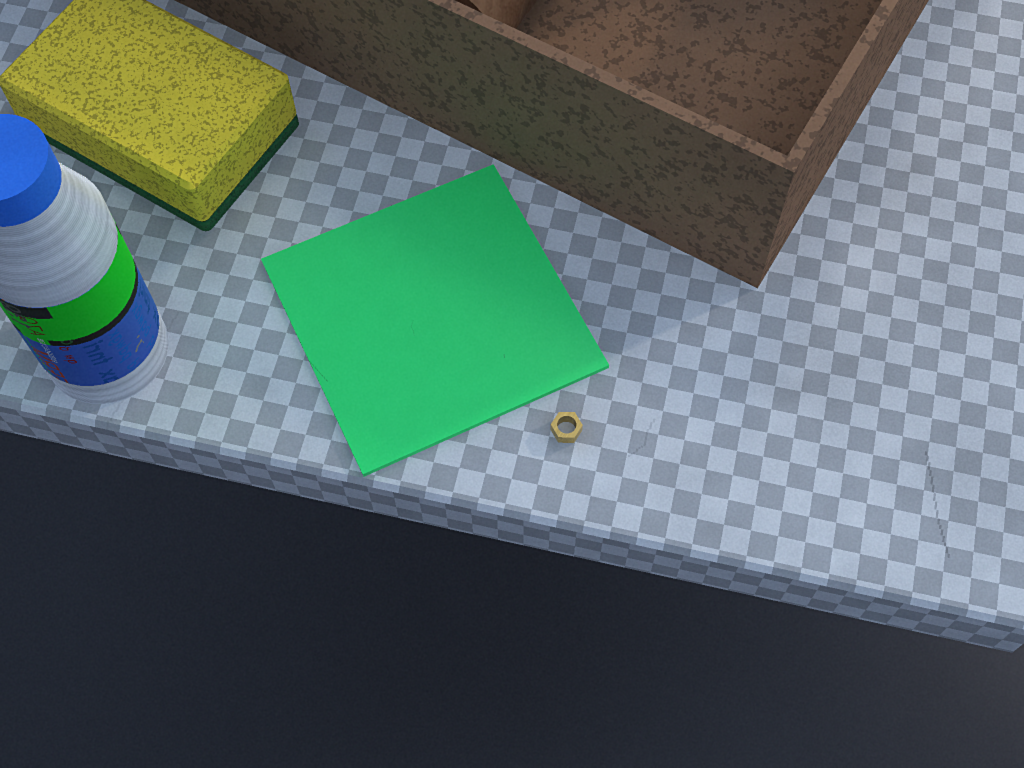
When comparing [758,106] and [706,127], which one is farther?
[758,106]

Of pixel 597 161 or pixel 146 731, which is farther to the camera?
pixel 146 731

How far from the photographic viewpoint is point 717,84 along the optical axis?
0.547 meters

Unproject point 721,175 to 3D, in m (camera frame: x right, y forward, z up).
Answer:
(0.070, 0.466, 0.070)

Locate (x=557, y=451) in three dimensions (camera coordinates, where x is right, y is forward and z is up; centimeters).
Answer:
(1.6, 48.4, -2.3)

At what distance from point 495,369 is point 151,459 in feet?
0.429

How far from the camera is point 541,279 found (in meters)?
0.510

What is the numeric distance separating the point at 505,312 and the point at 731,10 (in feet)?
0.544

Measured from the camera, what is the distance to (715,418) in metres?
0.489

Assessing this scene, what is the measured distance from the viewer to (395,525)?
1.254m

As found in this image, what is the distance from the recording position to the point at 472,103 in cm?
51.3

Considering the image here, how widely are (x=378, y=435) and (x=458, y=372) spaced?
3.7 cm

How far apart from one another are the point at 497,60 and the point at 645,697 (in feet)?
2.654

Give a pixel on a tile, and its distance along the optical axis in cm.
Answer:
[432,318], 50.3 cm

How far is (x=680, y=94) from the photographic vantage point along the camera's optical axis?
21.47 inches

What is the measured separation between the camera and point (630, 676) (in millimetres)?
1194

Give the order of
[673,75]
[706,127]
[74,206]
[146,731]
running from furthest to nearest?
[146,731] > [673,75] > [706,127] > [74,206]

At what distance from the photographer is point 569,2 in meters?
0.565
